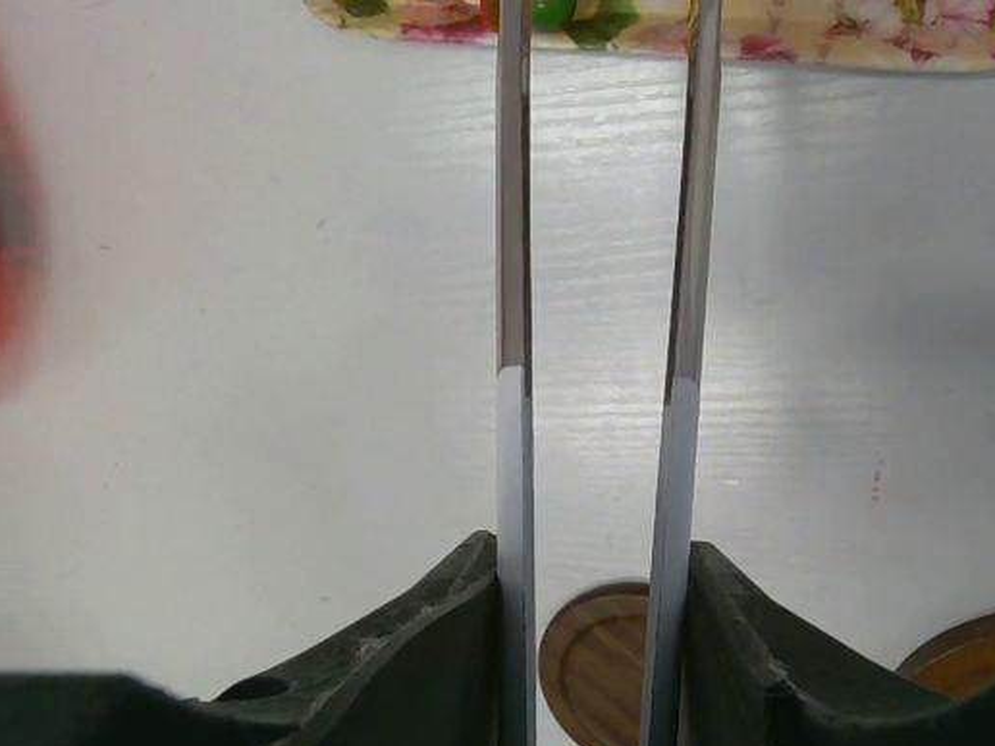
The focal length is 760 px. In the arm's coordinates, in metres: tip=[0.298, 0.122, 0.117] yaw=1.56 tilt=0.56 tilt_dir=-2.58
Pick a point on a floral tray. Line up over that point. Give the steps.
Floral tray: at (847, 33)
Where the gripper would land: (703, 393)
Error right in the image ≈ 0.033 m
Error up in the image ≈ 0.100 m
Image right, in the arm's axes = (cos(yaw), sin(yaw)) = (cos(1.56), sin(1.56)) = (0.011, 1.000)
Image up, in the arm's axes = (-sin(yaw), cos(yaw)) = (-1.000, 0.011)
Move = error right * image right + error up * image up = 0.033 * (0.011, 1.000) + 0.100 * (-1.000, 0.011) = (-0.100, 0.034) m
Goal = tip + move = (0.298, 0.122) + (-0.100, 0.034) = (0.198, 0.156) m
Distance to move = sqrt((-0.100)^2 + 0.034^2) = 0.106 m
Already lined up (within 0.02 m)? 0.106 >= 0.02, so no
